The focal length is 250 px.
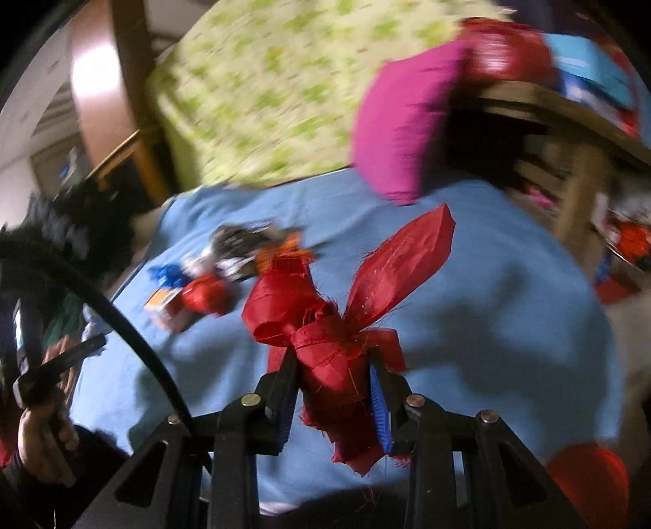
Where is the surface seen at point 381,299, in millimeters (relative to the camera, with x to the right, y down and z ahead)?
(25, 6, 118)

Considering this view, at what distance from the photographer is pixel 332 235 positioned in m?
0.40

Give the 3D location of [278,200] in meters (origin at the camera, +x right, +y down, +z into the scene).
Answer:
(-0.137, -0.231, 0.631)

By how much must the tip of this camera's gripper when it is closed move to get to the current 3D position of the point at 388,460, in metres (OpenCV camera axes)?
(0.046, 0.103, 0.032)

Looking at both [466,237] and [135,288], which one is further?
[135,288]

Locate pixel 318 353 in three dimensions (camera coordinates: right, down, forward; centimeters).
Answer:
(-0.4, 2.6, 9.7)

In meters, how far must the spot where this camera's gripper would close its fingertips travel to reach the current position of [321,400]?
0.04

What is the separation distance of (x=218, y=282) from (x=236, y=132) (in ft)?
2.81

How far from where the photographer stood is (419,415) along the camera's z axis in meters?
0.07

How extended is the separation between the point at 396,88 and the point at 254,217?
0.45m

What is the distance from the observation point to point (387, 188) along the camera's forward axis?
46.8 centimetres

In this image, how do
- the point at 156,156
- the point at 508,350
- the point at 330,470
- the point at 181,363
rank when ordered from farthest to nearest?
the point at 156,156 → the point at 181,363 → the point at 508,350 → the point at 330,470

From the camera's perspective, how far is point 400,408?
0.234ft

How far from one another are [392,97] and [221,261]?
0.46 metres

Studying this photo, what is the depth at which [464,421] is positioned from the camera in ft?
0.21

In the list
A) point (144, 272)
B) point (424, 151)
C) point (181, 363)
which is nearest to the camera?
point (181, 363)

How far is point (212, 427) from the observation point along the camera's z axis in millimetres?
64

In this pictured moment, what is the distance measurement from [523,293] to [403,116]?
1.190 ft

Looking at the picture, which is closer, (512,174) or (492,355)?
(492,355)

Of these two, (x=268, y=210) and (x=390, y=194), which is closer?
(x=390, y=194)

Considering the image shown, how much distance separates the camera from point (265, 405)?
0.239 ft

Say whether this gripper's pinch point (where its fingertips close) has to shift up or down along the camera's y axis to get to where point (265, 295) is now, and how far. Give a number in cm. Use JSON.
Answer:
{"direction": "up", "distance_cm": 3.3}

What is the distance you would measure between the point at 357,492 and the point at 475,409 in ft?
0.39

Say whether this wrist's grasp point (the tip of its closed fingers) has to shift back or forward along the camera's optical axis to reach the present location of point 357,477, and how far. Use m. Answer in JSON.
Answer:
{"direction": "forward", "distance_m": 0.026}

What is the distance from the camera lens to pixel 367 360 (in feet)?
0.33

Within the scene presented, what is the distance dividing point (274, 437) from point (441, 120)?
0.52 m

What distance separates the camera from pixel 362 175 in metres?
0.59
